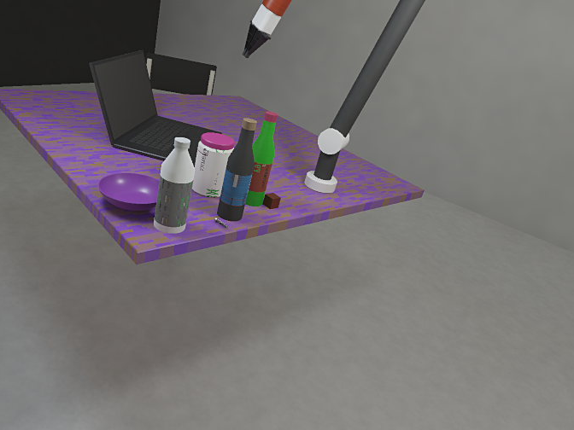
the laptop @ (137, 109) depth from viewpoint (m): 1.41
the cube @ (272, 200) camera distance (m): 1.14
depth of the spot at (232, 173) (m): 0.99
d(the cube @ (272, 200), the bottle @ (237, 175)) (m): 0.17
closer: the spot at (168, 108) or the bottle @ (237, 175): bottle @ (237, 175)
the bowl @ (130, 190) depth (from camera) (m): 1.04
